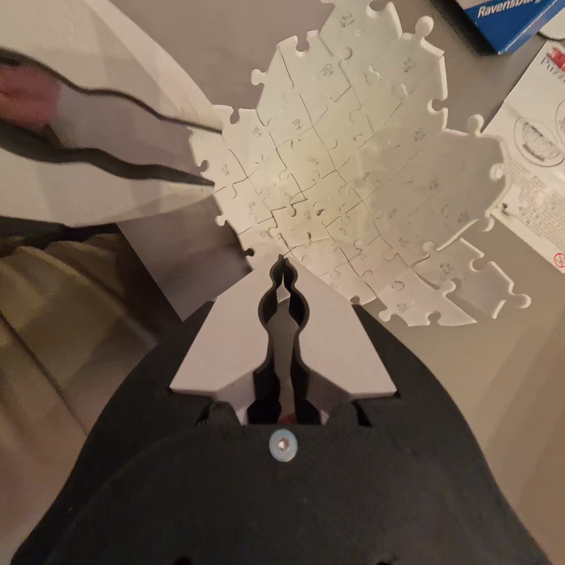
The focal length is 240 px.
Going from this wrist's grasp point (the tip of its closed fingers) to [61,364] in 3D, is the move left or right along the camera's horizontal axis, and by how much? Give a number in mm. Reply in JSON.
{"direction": "left", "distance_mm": 148}

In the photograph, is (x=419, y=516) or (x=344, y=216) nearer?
(x=419, y=516)

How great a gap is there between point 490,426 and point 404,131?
7.60 inches

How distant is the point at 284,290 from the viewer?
15.2cm

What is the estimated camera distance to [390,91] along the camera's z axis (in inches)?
4.00

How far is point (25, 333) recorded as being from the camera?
15.9 cm

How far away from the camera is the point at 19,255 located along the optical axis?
191 millimetres

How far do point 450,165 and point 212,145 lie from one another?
4.44 inches

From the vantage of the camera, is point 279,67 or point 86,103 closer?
point 279,67

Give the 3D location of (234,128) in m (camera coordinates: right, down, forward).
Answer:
(-0.026, -0.082, 0.126)

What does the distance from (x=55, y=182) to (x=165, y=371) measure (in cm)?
7.2

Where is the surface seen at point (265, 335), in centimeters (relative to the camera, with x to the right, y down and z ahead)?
(-0.6, 1.8, 8.1)

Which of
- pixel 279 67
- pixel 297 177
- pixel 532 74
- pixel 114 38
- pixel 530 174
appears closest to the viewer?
pixel 114 38

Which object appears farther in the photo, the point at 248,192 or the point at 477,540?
the point at 248,192

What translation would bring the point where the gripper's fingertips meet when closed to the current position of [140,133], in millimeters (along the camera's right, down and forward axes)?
(-94, -84, 3)

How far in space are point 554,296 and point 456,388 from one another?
0.114m

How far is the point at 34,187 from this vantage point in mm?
77

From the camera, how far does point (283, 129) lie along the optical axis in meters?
0.127

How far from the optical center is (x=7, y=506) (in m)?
0.124

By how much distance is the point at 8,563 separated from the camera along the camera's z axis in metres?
0.121

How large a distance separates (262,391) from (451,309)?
9.3 cm

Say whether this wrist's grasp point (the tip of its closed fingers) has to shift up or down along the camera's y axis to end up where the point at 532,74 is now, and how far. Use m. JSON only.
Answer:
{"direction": "up", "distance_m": 0.178}

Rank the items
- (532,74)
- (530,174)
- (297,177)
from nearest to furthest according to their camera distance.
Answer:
(297,177), (530,174), (532,74)

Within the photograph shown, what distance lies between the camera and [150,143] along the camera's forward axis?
6.13 inches

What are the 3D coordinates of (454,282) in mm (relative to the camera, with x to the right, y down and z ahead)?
(76, 0, 105)

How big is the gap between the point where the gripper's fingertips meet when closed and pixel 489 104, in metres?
0.234

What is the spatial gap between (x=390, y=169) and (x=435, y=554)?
0.130 meters
